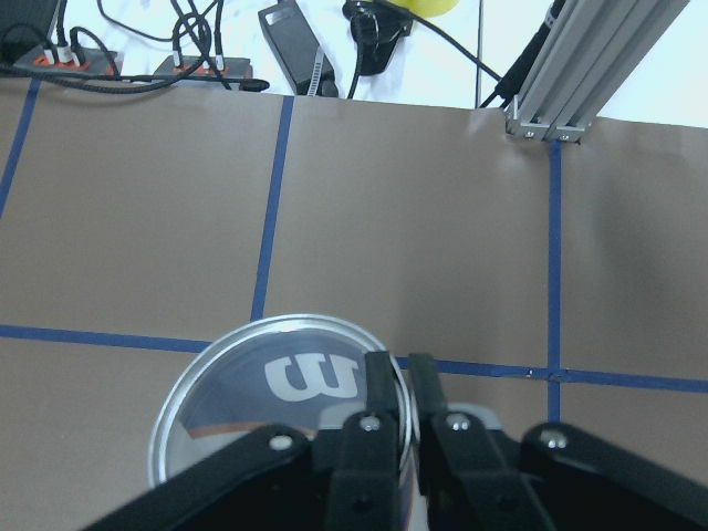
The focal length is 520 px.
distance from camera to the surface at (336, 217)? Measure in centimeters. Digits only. 45.3
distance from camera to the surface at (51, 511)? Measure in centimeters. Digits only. 38.6
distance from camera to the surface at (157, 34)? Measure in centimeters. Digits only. 58.5
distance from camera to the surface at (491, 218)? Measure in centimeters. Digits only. 45.4
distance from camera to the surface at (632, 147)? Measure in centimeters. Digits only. 47.3
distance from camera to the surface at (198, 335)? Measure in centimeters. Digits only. 42.3
